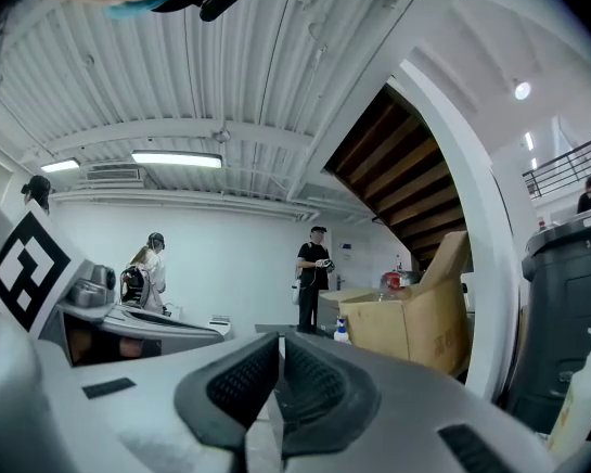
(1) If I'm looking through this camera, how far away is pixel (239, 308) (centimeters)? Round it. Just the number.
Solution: 255
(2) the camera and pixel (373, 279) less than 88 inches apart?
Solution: No
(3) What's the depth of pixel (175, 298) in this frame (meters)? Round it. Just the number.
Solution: 2.24
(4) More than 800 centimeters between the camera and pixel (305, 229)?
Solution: No
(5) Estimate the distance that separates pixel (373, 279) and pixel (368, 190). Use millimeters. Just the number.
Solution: 2495
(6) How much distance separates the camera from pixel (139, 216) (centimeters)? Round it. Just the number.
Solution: 232
